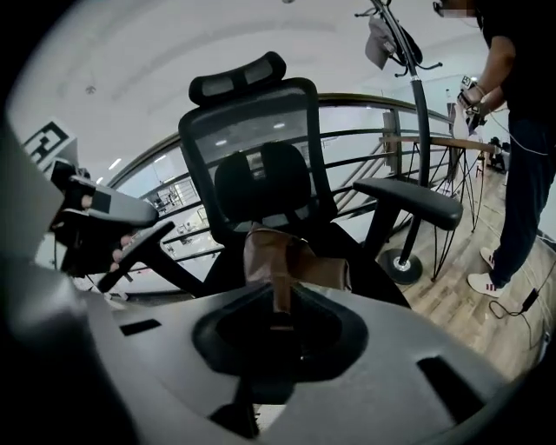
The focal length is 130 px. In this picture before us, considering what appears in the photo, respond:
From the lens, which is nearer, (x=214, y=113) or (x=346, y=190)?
(x=214, y=113)

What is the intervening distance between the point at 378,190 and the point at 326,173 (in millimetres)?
212

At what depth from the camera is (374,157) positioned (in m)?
0.706

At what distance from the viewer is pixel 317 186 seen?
41.2cm

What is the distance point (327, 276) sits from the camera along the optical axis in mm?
221

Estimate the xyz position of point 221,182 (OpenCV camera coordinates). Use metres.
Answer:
(-0.192, -0.124, 0.409)

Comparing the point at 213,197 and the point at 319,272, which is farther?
the point at 213,197

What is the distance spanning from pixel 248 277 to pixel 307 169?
351 millimetres

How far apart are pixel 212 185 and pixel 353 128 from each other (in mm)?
835

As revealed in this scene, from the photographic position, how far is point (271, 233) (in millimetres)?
314

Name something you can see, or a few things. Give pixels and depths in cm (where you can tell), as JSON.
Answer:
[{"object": "bag", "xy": [297, 262]}, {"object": "wooden floor", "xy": [469, 305]}, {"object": "curved railing", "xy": [365, 105]}, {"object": "black office chair", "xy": [261, 149], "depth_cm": 38.9}, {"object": "person", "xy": [521, 157]}]

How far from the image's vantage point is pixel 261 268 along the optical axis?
0.803 ft

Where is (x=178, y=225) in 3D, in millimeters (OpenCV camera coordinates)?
(-665, 42, 740)

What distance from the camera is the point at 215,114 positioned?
0.361 metres

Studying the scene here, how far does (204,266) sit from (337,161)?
1.152 meters

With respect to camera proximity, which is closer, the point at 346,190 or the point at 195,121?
the point at 195,121

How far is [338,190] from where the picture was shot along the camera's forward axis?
777mm

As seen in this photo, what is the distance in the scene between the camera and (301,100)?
0.346 metres
